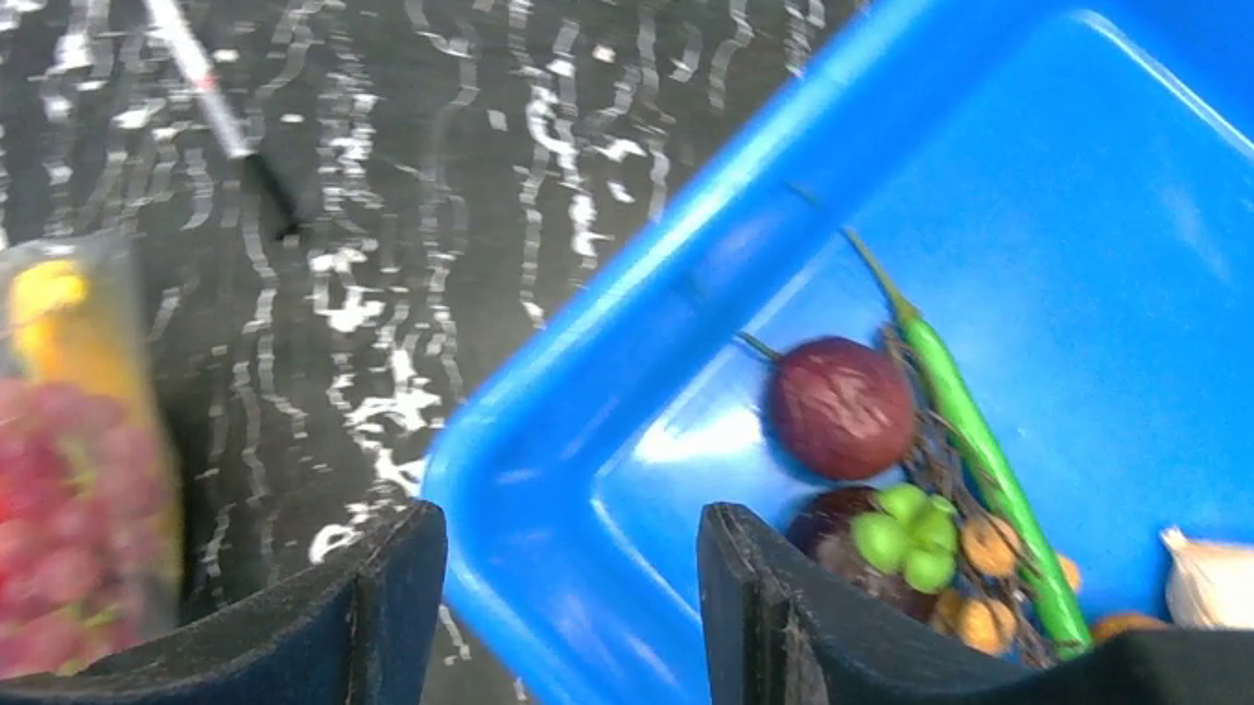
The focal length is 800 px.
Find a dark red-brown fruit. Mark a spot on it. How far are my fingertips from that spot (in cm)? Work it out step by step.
Where the fingertips would meet: at (568, 517), depth ≈ 14.9 cm
Dark red-brown fruit: at (838, 403), depth ≈ 30.5 cm
Forward = object depth - fingertip depth = 30.5 - 14.9 = 15.6 cm
Right of the fingertips ≈ 9.4 cm
Down from the fingertips ≈ -2.6 cm
Distance = √(forward² + right² + down²) = √(15.6² + 9.4² + (-2.6)²) = 18.4 cm
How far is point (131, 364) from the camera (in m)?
0.32
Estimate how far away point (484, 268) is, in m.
0.38
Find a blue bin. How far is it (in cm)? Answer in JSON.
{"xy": [1092, 141], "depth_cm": 35.5}
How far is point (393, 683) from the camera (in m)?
0.11
